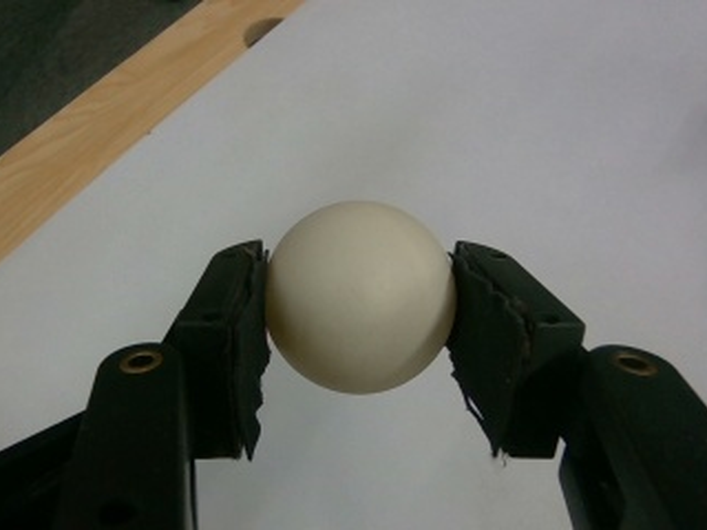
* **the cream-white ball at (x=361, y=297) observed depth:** 9.0 cm
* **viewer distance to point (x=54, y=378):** 25.6 cm
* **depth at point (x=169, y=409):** 6.0 cm
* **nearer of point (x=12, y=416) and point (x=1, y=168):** point (x=12, y=416)
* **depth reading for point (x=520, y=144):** 34.4 cm
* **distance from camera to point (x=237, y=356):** 7.6 cm
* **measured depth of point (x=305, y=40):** 38.9 cm
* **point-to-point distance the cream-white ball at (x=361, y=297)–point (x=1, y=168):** 38.2 cm
